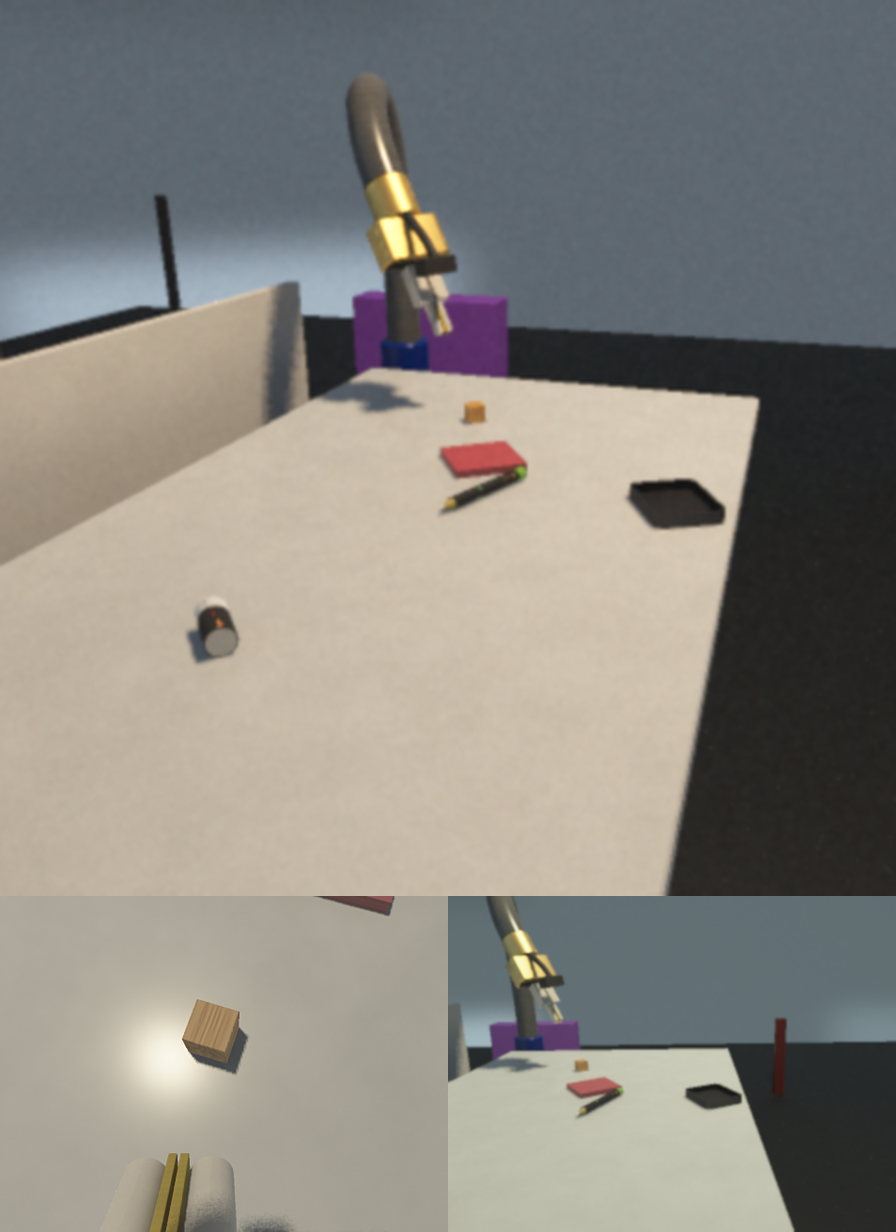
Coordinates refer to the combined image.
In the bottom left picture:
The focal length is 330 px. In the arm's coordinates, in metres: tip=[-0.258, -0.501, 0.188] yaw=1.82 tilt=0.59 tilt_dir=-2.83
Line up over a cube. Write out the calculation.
Cube: pixel (211, 1030)
Spot straight below the gripper: (214, 1161)
Error right in the picture: about 0.002 m
Error up in the picture: about 0.068 m
Picture right, in the arm's axes = (cos(yaw), sin(yaw)) = (cos(1.82), sin(1.82)) = (-0.247, 0.969)
Picture up, in the arm's axes = (-sin(yaw), cos(yaw)) = (-0.969, -0.247)
Move = error right * picture right + error up * picture up = 0.002 * (-0.247, 0.969) + 0.068 * (-0.969, -0.247) = (-0.066, -0.015) m
New position = tip + move = (-0.258, -0.501) + (-0.066, -0.015) = (-0.324, -0.516) m
Length of the move = sqrt((-0.066)^2 + (-0.015)^2) = 0.068 m
Already lined up (within 0.02 m)? 0.068 >= 0.02, so no
